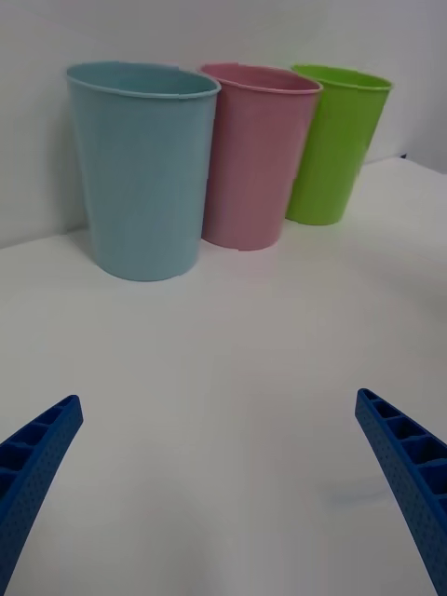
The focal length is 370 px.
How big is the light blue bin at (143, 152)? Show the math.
Actual size: about 26.8 cm
Edges: (123, 278), (144, 64)
Size in pixels = sqrt((144 - 123)^2 + (278 - 64)^2) = 215 px
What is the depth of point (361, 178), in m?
0.877
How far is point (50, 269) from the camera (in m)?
0.485
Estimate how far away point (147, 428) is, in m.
0.309
